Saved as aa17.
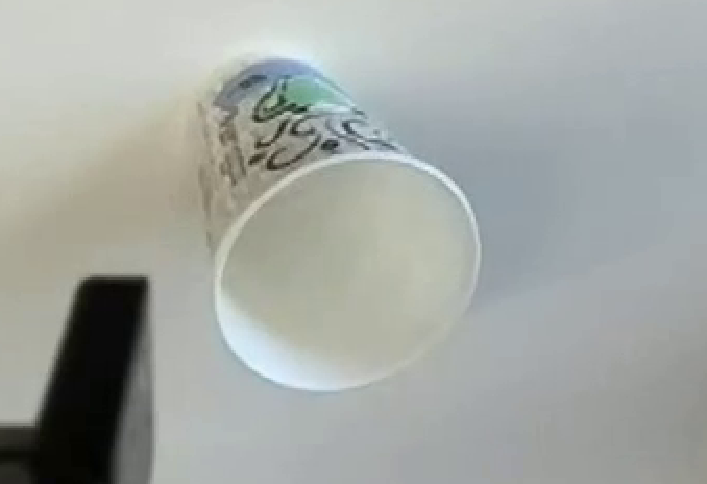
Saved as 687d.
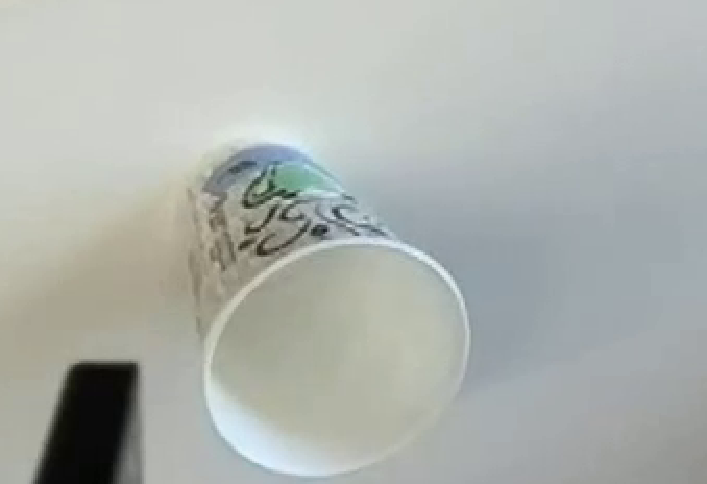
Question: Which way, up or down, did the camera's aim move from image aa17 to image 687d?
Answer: up

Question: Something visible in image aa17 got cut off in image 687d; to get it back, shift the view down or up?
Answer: down

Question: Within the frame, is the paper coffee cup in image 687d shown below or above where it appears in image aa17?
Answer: below

